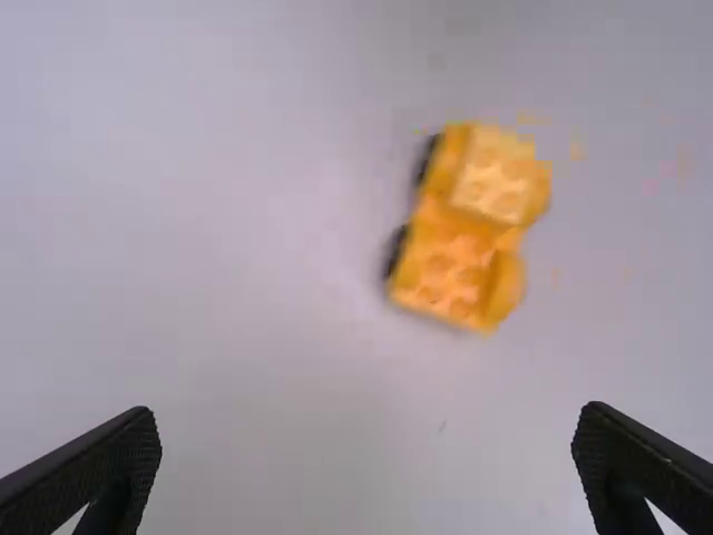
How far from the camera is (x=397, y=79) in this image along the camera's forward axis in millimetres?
229

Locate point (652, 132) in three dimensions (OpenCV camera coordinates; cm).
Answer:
(16.0, -7.8, 24.1)

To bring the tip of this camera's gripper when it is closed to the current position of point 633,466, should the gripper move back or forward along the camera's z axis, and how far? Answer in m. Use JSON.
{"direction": "back", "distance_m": 0.020}

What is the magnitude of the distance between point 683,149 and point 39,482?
1.002 feet

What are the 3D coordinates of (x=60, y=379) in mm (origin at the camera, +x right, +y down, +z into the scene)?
(-140, 49, 197)

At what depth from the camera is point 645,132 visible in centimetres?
24.1

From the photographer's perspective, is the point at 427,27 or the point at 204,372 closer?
the point at 204,372

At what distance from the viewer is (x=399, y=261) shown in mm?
201

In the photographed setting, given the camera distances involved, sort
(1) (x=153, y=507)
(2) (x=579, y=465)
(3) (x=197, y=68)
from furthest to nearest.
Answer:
1. (3) (x=197, y=68)
2. (1) (x=153, y=507)
3. (2) (x=579, y=465)

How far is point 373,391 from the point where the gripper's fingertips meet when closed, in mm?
119

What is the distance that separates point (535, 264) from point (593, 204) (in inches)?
1.88

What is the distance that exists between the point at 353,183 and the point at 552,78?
12.6 centimetres

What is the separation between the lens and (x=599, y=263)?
0.231 m

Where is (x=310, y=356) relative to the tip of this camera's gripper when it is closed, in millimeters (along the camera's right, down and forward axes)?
(-27, 6, 115)

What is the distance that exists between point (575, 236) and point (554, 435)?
103 mm

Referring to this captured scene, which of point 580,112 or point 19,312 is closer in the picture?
point 19,312

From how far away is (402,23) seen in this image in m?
0.232

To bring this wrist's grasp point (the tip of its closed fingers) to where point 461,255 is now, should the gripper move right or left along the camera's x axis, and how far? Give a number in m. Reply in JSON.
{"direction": "right", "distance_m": 0.043}

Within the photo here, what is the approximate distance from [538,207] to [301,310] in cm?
12.1

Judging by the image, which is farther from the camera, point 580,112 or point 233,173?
point 580,112

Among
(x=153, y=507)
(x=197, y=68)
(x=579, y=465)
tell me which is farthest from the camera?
(x=197, y=68)

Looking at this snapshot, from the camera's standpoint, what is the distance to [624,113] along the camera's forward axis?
9.48 inches

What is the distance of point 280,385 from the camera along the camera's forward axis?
0.680 ft

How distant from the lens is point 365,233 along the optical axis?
21.9 centimetres

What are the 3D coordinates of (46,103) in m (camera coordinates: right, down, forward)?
(-0.155, -0.082, 0.209)

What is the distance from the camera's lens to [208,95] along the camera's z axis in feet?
0.714

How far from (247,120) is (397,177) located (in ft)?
0.264
